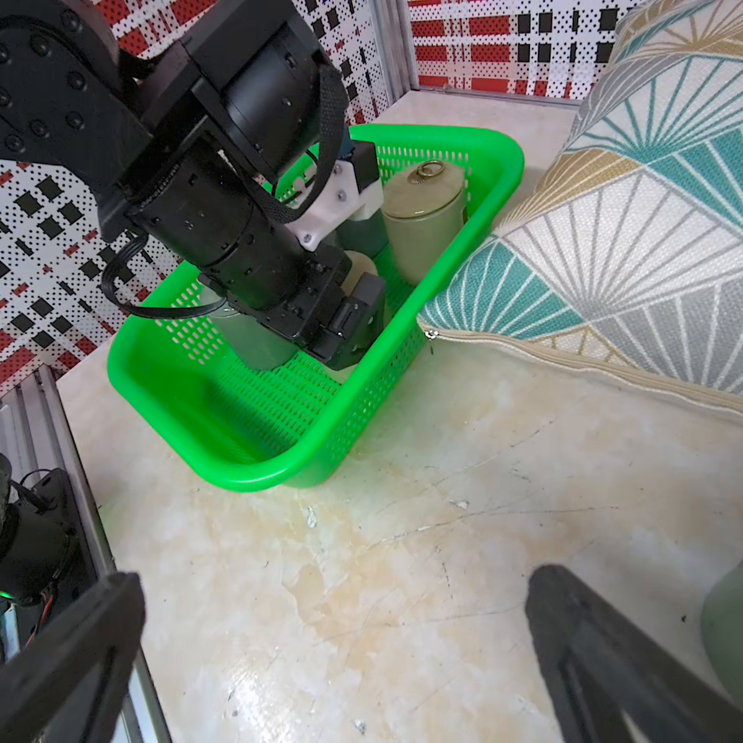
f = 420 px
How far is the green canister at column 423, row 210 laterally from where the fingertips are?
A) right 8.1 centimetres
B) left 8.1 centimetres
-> A) right 8.1 centimetres
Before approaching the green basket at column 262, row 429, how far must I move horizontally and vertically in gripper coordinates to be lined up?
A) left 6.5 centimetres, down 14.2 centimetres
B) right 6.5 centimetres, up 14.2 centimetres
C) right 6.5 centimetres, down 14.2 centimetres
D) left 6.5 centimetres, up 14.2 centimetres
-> A) left 6.5 centimetres, down 14.2 centimetres
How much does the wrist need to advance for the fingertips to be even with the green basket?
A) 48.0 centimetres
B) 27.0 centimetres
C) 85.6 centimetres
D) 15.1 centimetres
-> B) 27.0 centimetres
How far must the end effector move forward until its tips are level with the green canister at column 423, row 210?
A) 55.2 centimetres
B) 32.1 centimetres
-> B) 32.1 centimetres
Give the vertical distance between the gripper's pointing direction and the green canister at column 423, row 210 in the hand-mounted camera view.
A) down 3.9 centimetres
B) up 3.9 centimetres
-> B) up 3.9 centimetres
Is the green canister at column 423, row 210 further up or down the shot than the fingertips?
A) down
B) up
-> B) up
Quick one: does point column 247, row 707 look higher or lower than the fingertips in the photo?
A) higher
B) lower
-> B) lower
